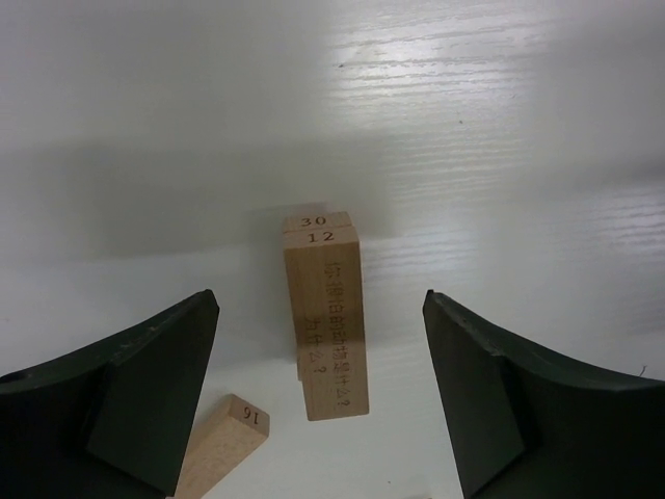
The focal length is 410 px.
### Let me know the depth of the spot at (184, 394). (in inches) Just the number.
4.7

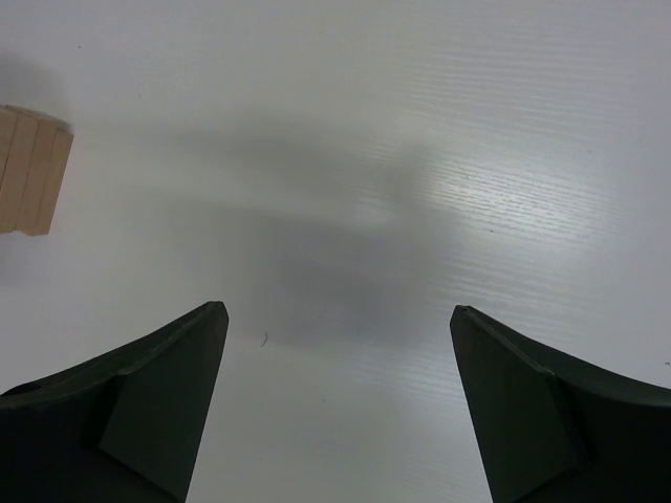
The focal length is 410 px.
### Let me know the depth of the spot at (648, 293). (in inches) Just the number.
9.4

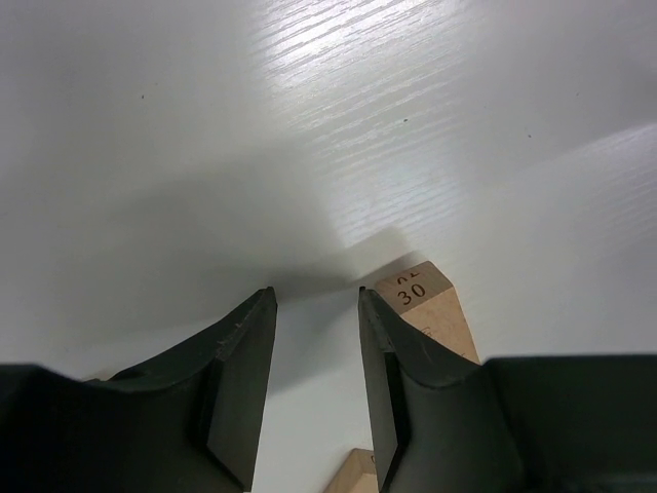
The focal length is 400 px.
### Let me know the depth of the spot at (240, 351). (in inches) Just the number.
3.8

